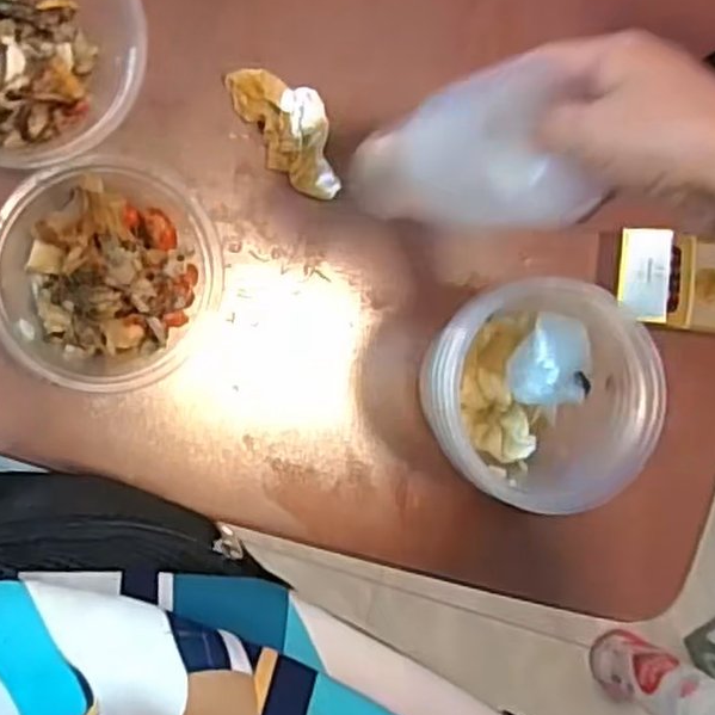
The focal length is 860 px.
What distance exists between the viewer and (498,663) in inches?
54.71

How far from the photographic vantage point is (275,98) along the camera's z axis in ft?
1.615

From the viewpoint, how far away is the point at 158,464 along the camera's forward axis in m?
0.482

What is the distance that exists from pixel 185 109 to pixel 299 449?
0.687 feet

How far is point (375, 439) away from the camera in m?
0.535

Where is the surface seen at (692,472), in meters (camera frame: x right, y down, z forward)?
(0.199, 0.067, 0.588)

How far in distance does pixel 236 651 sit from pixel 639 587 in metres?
0.403

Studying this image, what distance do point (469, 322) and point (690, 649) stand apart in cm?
122.6

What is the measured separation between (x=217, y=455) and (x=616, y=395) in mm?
221

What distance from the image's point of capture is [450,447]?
0.471 meters

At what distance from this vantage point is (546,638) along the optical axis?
142.4cm

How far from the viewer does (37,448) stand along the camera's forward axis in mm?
465

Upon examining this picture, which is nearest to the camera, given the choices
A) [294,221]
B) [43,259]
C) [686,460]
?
[43,259]

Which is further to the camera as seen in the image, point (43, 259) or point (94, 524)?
point (43, 259)

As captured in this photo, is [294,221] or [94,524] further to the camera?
[294,221]

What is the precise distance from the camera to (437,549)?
543mm

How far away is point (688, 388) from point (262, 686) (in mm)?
405

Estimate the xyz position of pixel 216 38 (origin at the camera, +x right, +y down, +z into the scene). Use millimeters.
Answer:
(-83, -187, 486)

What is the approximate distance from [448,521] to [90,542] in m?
0.259

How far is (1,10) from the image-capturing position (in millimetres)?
380

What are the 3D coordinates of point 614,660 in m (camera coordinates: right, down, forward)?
(0.364, 0.444, 1.421)

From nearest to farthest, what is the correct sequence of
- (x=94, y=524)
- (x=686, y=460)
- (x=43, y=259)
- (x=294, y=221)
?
(x=94, y=524)
(x=43, y=259)
(x=294, y=221)
(x=686, y=460)
